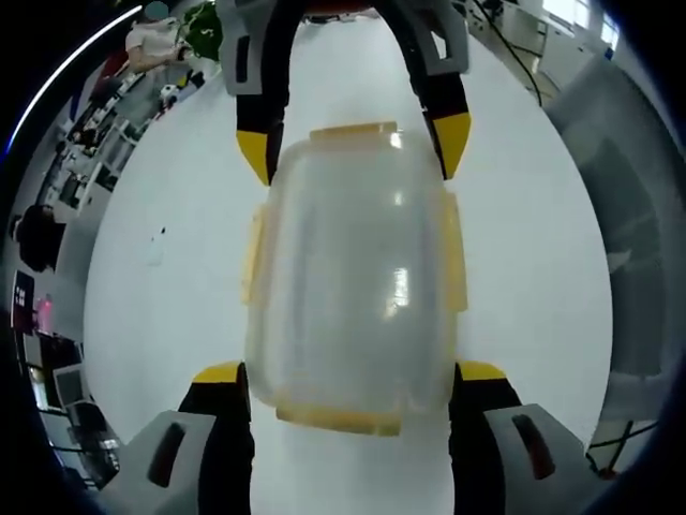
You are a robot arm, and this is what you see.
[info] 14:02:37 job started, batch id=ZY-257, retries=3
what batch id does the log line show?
ZY-257
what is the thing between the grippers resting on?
the cloudy plastic box is on a white table.
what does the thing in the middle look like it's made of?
translucent plastic
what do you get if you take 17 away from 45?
45 minus 17 is 28.
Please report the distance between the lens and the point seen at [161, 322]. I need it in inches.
approx. 8.6 inches
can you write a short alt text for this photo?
a fisheye view of yellow-tipped grippers around a cloudy, see-through box on a white table.
